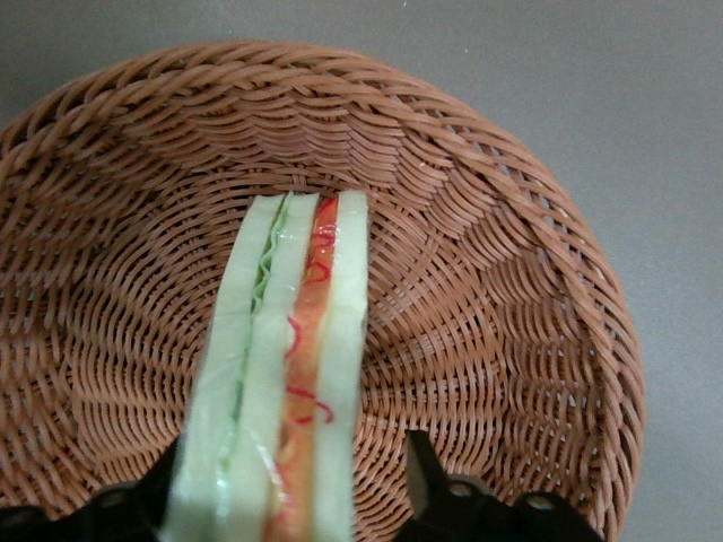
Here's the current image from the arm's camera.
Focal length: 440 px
In this image, the depth of the basket @ 486,282 is roughly 0.194 meters.
A string stretched from the point at 147,328 to the point at 3,208 would measure 0.073 meters.
Going straight from the basket @ 486,282 to the point at 227,322 covers 0.114 meters.
The camera's distance to the point at 339,470 comes out to 0.121 meters.
The point at 208,391 has a depth from the camera of 0.123 meters.
